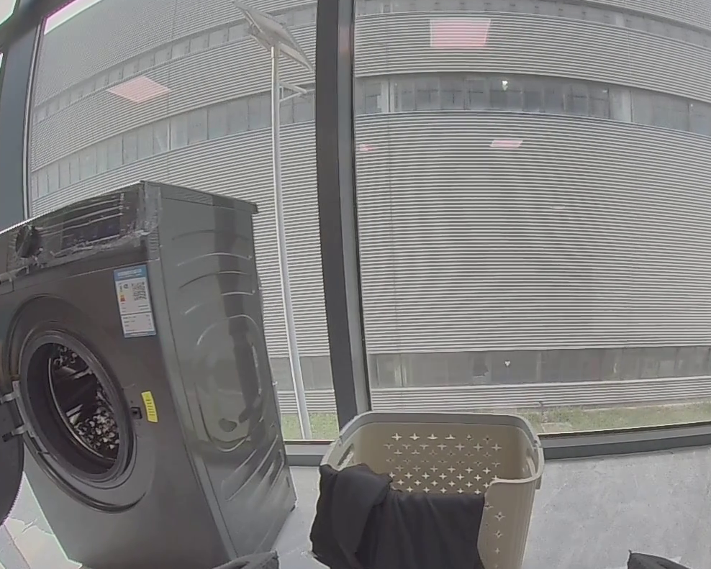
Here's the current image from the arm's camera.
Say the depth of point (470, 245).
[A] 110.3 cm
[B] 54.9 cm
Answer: A
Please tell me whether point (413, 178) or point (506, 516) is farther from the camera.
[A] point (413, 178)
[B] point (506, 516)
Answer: A
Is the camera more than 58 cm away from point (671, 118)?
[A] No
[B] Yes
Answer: B
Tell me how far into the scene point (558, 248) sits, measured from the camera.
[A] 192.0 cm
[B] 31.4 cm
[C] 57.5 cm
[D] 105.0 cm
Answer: D
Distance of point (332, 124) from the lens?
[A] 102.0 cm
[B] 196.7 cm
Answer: A
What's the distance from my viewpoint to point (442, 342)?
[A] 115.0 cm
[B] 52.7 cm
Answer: A
